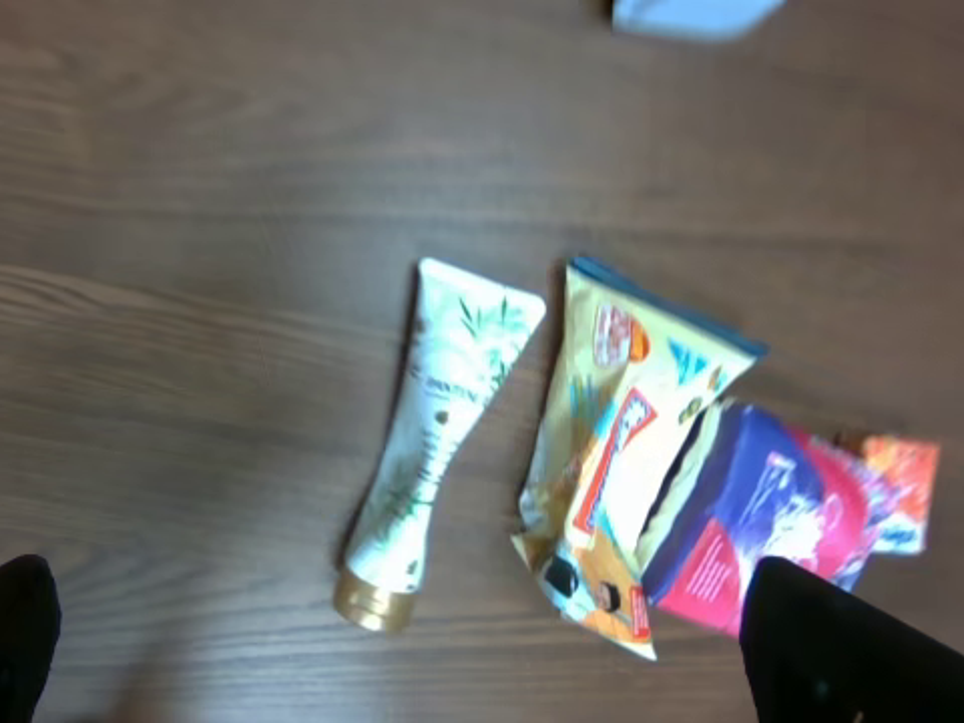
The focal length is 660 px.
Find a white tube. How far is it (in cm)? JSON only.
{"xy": [476, 320], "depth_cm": 38.2}
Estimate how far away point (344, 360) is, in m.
0.401
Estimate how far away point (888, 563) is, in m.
0.466
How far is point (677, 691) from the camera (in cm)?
45.6
